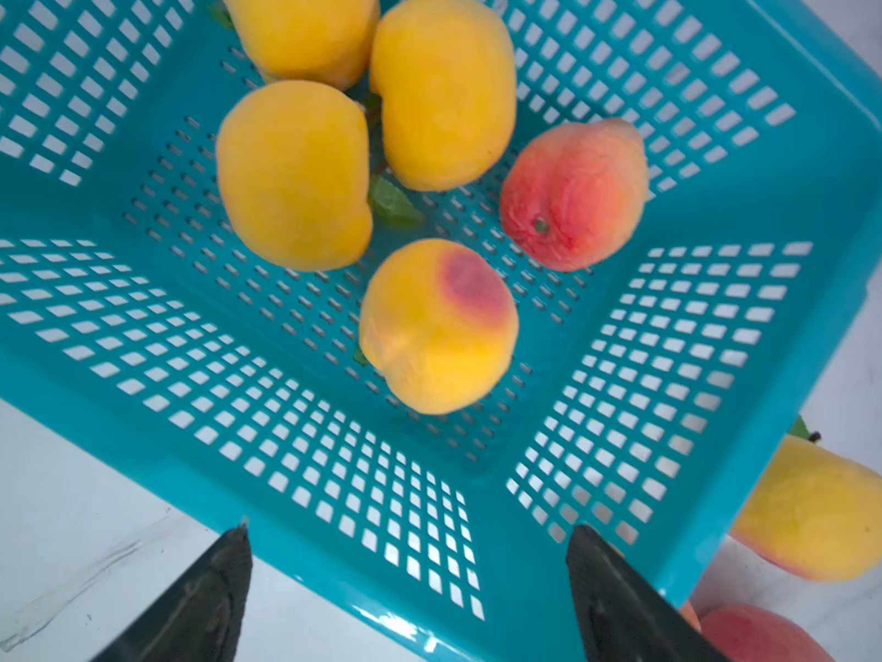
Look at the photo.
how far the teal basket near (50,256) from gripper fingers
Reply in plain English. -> The teal basket lies roughly 19.3 centimetres from the fingertips.
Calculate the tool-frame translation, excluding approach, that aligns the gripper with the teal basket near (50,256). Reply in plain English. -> The in-plane displacement from the gripper axis to the teal basket near (50,256) amounts to 15.9 centimetres left and 4.1 centimetres up.
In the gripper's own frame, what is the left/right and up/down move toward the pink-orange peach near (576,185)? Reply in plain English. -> In the gripper's frame, pointing the fingers straight at the pink-orange peach near (576,185) calls for a shift of 7.8 centimetres right and 6.8 centimetres up.
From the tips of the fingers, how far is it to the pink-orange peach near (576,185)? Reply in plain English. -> The straight-line distance between the gripper tips and the pink-orange peach near (576,185) is 15.3 centimetres.
